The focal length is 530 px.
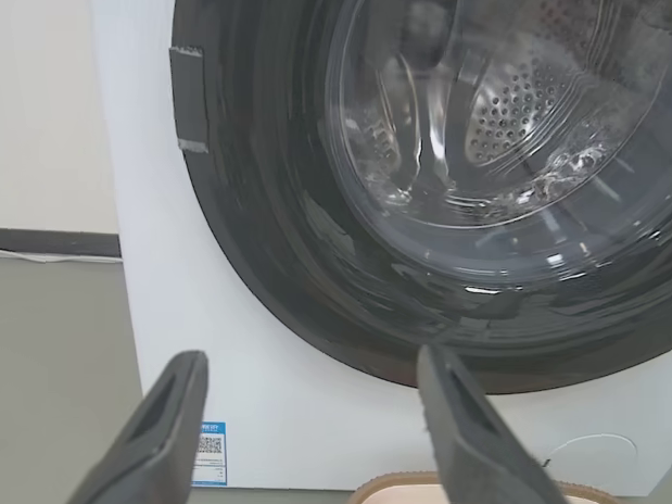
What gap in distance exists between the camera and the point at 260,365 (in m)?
0.505

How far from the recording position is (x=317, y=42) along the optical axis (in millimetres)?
370

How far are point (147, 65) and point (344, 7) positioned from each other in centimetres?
13.9

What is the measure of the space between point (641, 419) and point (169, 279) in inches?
20.06

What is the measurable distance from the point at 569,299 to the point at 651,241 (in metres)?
0.077

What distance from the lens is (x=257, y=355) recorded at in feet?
1.632

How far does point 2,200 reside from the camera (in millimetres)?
1014

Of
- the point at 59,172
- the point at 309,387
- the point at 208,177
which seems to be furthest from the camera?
the point at 59,172

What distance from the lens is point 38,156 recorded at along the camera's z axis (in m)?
0.966

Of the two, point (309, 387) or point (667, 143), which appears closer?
point (667, 143)

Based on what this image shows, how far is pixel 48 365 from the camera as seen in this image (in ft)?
2.520

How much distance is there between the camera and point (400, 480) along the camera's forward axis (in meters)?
0.499

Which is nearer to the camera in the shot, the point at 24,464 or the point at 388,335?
the point at 388,335

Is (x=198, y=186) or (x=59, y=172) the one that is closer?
(x=198, y=186)

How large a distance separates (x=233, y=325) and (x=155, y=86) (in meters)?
0.215

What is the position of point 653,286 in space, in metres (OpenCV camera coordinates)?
(0.256, 0.028, 0.431)

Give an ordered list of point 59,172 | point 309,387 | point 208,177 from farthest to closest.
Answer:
point 59,172, point 309,387, point 208,177

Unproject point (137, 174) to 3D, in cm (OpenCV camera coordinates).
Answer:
(-15.2, -5.9, 40.1)

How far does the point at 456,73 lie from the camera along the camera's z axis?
414 mm

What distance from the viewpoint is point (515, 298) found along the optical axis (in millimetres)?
455

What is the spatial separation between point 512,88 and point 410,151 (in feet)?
0.297

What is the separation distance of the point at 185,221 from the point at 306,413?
0.245 meters

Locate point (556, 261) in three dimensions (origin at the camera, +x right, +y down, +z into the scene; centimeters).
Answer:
(18.6, 0.8, 45.3)
